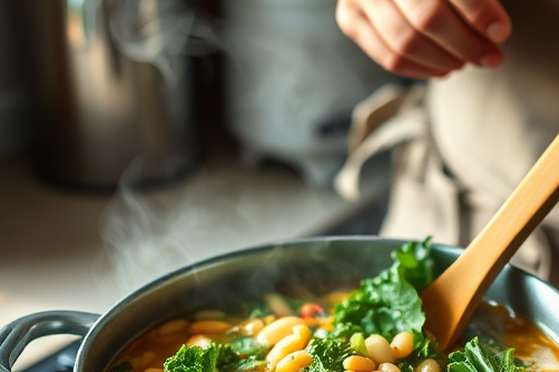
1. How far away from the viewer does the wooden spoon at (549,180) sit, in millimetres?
851mm
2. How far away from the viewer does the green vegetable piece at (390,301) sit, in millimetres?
870mm
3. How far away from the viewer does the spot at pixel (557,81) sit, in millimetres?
1089mm
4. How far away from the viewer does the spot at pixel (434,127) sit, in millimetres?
1214mm
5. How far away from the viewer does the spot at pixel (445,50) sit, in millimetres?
975mm
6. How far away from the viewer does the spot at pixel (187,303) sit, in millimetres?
885mm
